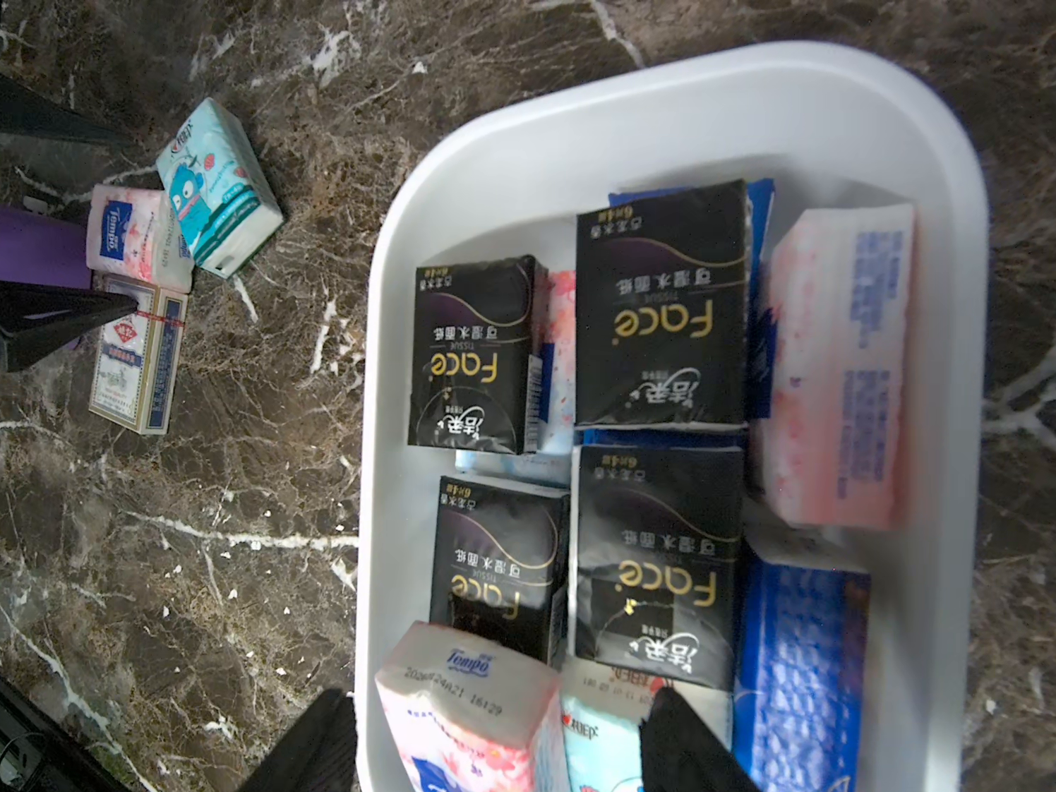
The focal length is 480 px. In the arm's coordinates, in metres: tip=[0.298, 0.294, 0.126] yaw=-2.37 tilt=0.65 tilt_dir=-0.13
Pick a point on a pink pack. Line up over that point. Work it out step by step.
Pink pack: at (825, 445)
Going straight down, the gripper lands at: (575, 616)
Error right in the image ≈ 0.065 m
Error up in the image ≈ 0.050 m
Image right, in the arm's axes = (cos(yaw), sin(yaw)) = (cos(-2.37), sin(-2.37)) = (-0.717, -0.697)
Image up, in the arm's axes = (-sin(yaw), cos(yaw)) = (0.697, -0.717)
Move = error right × image right + error up × image up = 0.065 × (-0.717, -0.697) + 0.050 × (0.697, -0.717) = (-0.012, -0.081) m
New position = tip + move = (0.298, 0.294) + (-0.012, -0.081) = (0.286, 0.213) m
Length of the move = √((-0.012)² + (-0.081)²) = 0.082 m
Lined up before the move (within 0.02 m)? 0.082 ≥ 0.02, so no
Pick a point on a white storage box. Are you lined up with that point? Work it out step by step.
White storage box: at (811, 116)
Going straight down, the gripper lands at: (575, 616)
Error right in the image ≈ 0.063 m
Error up in the image ≈ 0.129 m
Image right, in the arm's axes = (cos(yaw), sin(yaw)) = (cos(-2.37), sin(-2.37)) = (-0.717, -0.697)
Image up, in the arm's axes = (-sin(yaw), cos(yaw)) = (0.697, -0.717)
Move = error right × image right + error up × image up = 0.063 × (-0.717, -0.697) + 0.129 × (0.697, -0.717) = (0.045, -0.136) m
New position = tip + move = (0.298, 0.294) + (0.045, -0.136) = (0.343, 0.158) m
Length of the move = √(0.045² + (-0.136)²) = 0.143 m
Lined up (within 0.02 m)? 0.143 ≥ 0.02, so no
